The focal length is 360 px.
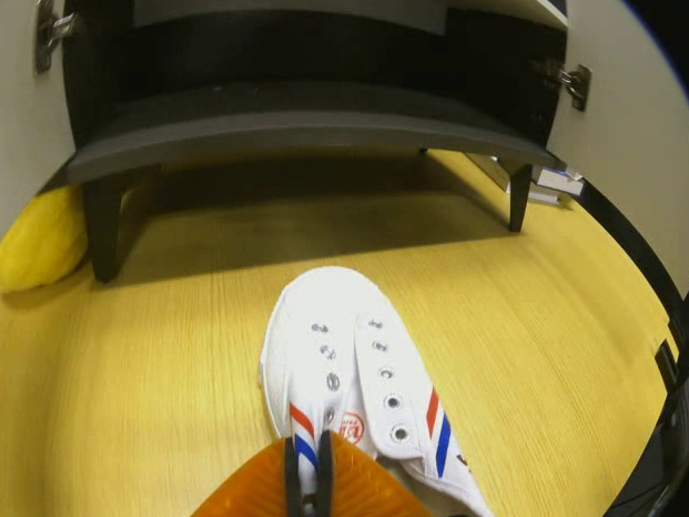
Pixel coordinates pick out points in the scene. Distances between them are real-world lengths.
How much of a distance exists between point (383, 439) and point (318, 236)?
0.22 meters

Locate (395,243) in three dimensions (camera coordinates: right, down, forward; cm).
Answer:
(4.7, -1.6, 32.1)

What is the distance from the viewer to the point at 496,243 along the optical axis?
13.60 inches

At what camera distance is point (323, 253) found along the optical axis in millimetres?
299

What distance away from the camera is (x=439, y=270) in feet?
0.98

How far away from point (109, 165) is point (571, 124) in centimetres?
37.5

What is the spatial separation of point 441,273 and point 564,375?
0.15m

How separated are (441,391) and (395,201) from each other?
0.24 metres

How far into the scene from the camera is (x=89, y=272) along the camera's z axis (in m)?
0.24

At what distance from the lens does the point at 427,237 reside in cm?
33.5

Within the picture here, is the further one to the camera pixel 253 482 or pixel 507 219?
pixel 507 219

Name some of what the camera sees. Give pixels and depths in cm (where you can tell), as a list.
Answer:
- shoe cabinet (295,115): 22.8 cm
- white shoe (351,365): 16.2 cm
- wooden floor (108,399)

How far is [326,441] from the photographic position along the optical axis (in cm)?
11.6

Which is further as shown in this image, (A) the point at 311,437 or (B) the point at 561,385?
(B) the point at 561,385

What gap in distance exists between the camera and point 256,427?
0.574 feet

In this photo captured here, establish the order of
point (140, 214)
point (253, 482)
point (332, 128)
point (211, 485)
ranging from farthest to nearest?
point (140, 214)
point (332, 128)
point (211, 485)
point (253, 482)

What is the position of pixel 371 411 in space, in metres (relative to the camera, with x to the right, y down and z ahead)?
(0.013, 0.076, 0.143)

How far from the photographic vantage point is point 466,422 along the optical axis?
0.19 m
